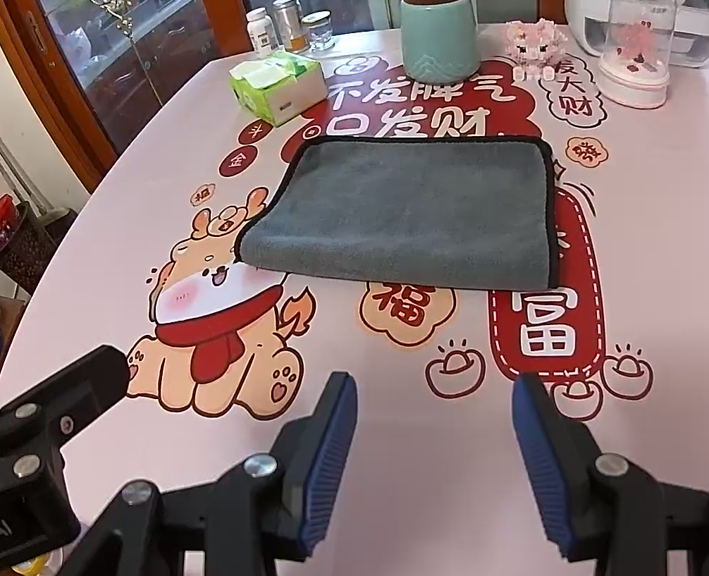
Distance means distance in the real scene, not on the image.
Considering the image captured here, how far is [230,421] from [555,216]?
1.138ft

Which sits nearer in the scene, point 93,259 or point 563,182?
point 563,182

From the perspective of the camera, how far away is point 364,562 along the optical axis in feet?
0.83

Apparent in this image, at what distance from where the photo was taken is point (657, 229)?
0.33m

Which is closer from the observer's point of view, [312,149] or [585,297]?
[585,297]

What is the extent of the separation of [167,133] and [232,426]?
570 millimetres

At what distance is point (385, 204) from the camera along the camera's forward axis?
0.43 metres

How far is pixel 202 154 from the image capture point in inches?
23.61

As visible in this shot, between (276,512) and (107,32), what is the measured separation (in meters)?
1.73

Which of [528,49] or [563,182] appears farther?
[528,49]

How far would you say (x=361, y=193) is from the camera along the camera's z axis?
44.3 centimetres

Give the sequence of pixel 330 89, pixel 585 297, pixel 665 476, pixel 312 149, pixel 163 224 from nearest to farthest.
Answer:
pixel 665 476 < pixel 585 297 < pixel 312 149 < pixel 163 224 < pixel 330 89

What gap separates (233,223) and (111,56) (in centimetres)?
129.0

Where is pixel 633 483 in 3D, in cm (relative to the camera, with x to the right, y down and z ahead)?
(5.2, 3.9, 6.4)

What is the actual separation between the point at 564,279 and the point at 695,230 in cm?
16.0

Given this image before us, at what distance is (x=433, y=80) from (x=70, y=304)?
58.7 centimetres

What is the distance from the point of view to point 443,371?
31.8cm

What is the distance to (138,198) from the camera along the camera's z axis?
1.916ft

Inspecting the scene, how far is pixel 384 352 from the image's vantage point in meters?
0.34

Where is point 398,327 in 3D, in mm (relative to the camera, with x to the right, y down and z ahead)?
(36, 32, 351)

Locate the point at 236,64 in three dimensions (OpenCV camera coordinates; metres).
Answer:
(-0.269, -0.462, 0.805)

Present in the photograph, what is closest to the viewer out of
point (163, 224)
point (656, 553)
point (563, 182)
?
point (656, 553)

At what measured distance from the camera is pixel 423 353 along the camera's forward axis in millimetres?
331
